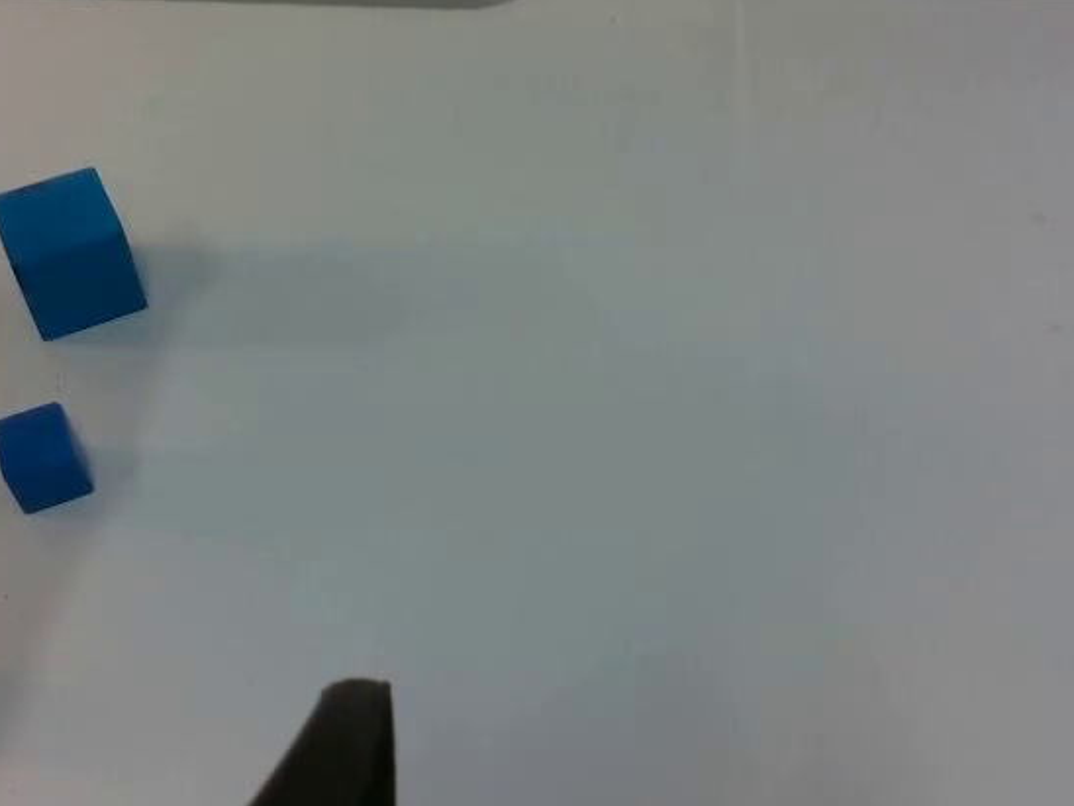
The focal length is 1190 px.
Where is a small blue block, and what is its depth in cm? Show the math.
Pixel: (61, 232)
Edge pixels: (44, 180), (91, 324)
Apparent span = sqrt((91 - 44)^2 + (324 - 180)^2) = 151 px
Physical span: about 6.6 cm
Depth = focal length * physical span / apparent span = 1190 * 6.6 / 151 = 52.0 cm
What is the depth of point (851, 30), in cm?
67.9
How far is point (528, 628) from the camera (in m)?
0.439
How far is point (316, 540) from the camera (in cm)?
46.9
